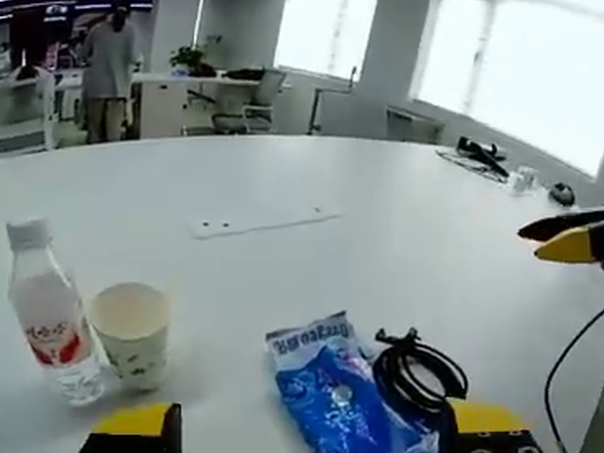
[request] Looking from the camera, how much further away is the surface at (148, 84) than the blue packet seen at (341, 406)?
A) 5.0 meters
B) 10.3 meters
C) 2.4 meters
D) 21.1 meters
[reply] C) 2.4 meters
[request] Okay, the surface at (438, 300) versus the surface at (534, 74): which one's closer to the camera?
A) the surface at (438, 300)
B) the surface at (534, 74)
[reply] A) the surface at (438, 300)
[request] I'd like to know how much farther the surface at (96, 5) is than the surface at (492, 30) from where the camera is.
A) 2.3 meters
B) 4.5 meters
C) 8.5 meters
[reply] A) 2.3 meters
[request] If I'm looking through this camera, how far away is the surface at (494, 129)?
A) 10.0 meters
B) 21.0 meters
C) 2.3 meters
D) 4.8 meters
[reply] C) 2.3 meters
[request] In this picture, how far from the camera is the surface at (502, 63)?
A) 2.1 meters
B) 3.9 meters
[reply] A) 2.1 meters
